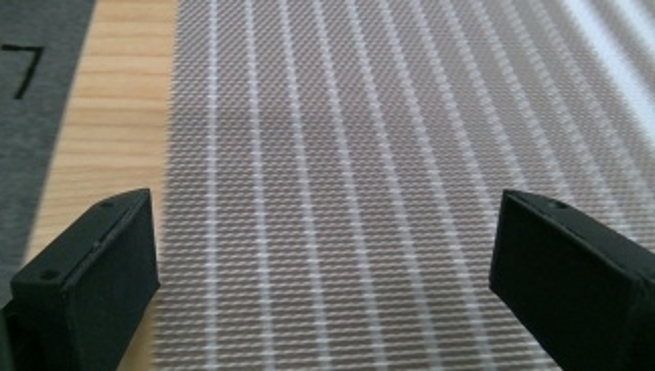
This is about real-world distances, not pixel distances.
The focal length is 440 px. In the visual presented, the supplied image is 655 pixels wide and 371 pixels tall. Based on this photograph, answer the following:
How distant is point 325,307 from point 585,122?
4.26 inches

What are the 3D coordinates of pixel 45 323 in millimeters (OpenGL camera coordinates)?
(-40, -20, -58)

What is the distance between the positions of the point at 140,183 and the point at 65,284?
61 mm

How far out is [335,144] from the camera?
13.2 cm

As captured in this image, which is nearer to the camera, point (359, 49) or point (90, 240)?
point (90, 240)

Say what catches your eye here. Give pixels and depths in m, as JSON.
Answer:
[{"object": "placemat", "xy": [384, 128], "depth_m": 0.138}]

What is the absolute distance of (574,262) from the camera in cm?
7.5

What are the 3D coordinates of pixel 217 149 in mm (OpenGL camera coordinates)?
(-32, 10, -125)

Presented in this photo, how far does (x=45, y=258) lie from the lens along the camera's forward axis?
0.206ft

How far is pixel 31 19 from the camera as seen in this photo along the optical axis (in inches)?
39.86

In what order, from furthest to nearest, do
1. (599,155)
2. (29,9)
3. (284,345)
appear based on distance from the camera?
(29,9) → (599,155) → (284,345)

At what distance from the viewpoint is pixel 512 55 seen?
0.16m

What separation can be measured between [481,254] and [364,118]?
0.171ft

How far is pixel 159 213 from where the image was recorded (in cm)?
11.2

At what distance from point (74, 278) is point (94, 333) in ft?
0.04

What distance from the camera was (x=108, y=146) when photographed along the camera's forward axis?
12.0cm

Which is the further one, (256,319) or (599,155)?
(599,155)

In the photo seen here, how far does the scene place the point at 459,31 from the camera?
0.548 ft
